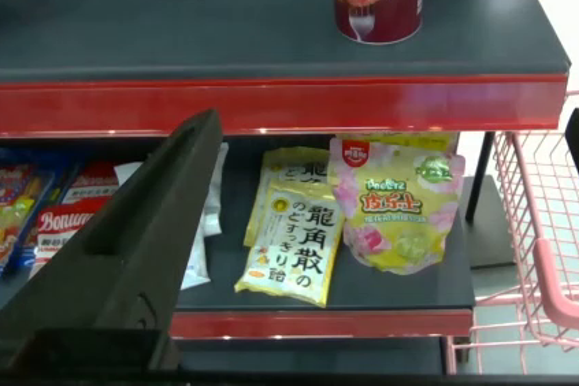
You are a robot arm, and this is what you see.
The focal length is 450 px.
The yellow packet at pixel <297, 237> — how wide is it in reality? about 11.7 cm
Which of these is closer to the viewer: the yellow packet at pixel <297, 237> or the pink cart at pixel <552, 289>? the pink cart
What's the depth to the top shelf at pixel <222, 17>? about 35.9 cm
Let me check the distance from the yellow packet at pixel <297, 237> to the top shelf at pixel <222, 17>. about 39.2 cm
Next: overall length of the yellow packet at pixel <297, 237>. about 17.7 cm
